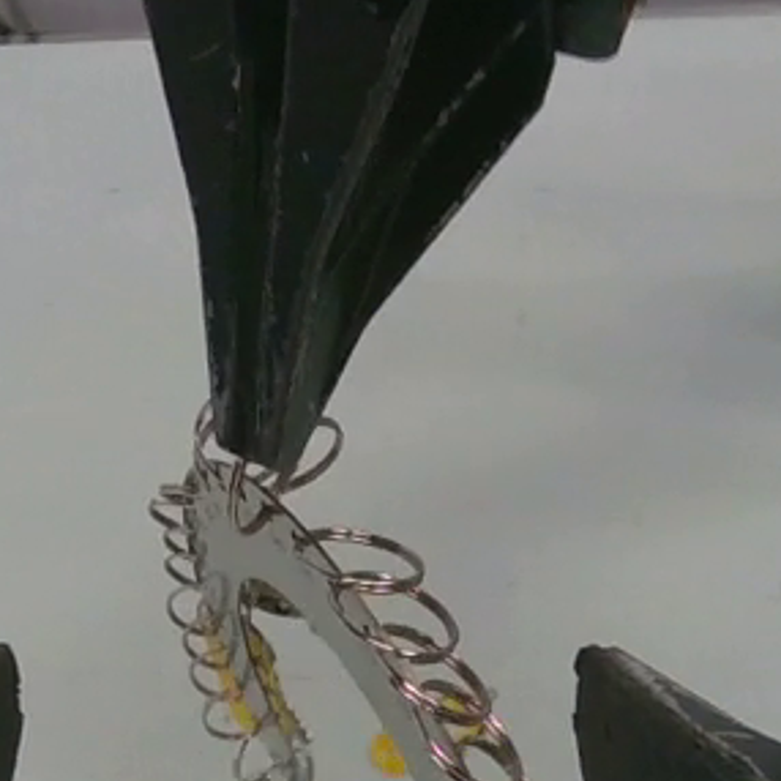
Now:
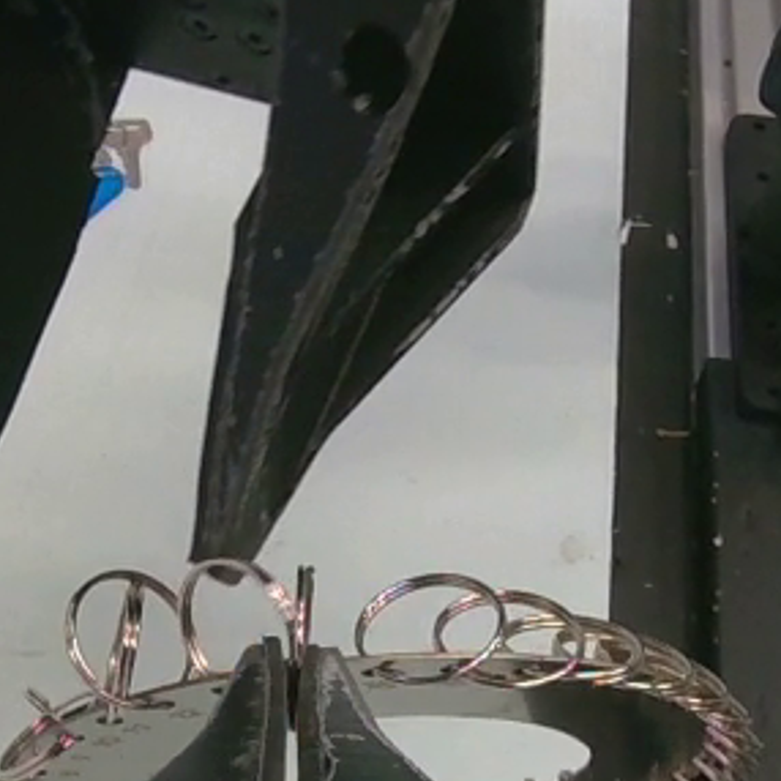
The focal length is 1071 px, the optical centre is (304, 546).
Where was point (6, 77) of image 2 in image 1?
moved
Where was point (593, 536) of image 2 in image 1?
out of view
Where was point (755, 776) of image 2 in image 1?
out of view
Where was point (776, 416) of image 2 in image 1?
out of view
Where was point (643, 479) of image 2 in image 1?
out of view
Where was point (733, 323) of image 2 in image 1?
out of view
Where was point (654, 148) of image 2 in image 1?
out of view
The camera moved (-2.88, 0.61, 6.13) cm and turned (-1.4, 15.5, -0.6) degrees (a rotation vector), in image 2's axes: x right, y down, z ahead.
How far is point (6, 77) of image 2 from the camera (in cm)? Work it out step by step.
Match in image 1: it moved, so can't triangulate
Estimated depth ~ 15.8 cm
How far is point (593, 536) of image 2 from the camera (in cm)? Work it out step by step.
Match in image 1: out of view, so can't triangulate
Estimated depth ~ 44.8 cm
